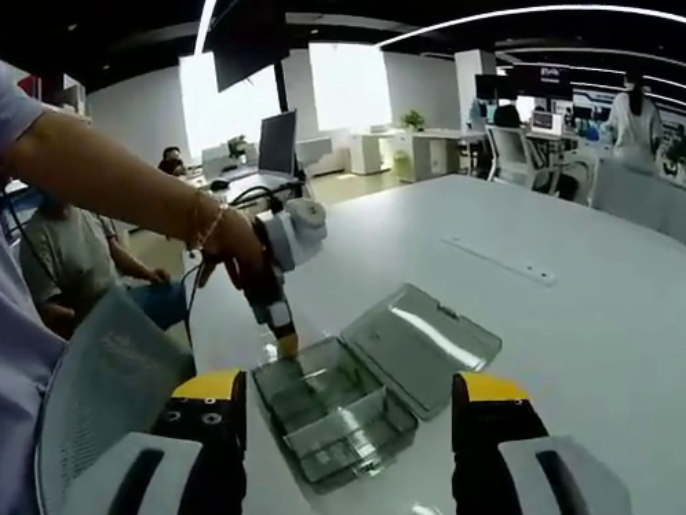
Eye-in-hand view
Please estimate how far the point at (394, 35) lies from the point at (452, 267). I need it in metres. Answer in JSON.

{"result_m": 5.51}

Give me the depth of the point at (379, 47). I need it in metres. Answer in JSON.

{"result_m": 4.42}

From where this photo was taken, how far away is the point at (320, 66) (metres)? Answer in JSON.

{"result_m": 4.15}

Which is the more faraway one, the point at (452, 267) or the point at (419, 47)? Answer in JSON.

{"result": "point at (419, 47)"}

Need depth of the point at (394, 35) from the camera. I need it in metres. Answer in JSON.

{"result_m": 4.15}

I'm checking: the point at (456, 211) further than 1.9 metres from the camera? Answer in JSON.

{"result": false}

